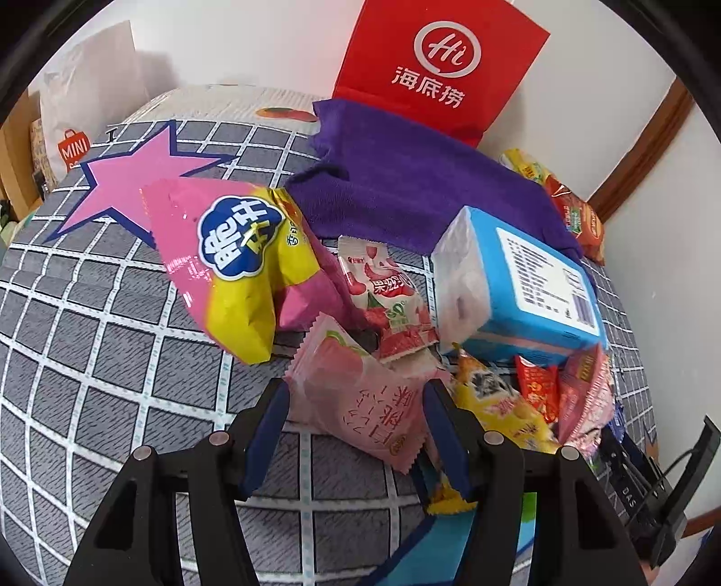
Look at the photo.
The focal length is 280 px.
**nearer the camera? the surface at (425, 242) or the pale pink snack packet at (361, 397)**
That would be the pale pink snack packet at (361, 397).

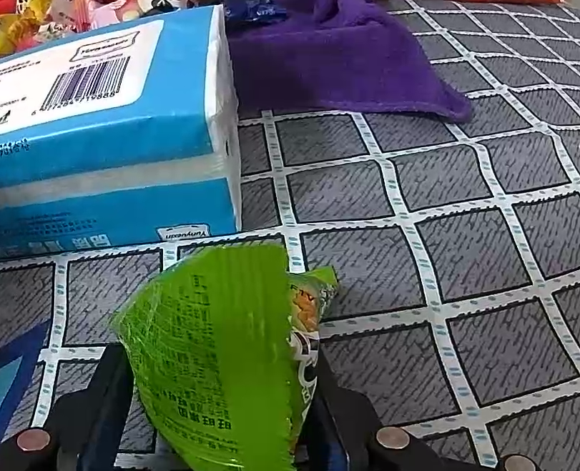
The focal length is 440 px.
**nearer the camera? the green packet at (225, 372) or the surface at (350, 328)**
That would be the green packet at (225, 372).

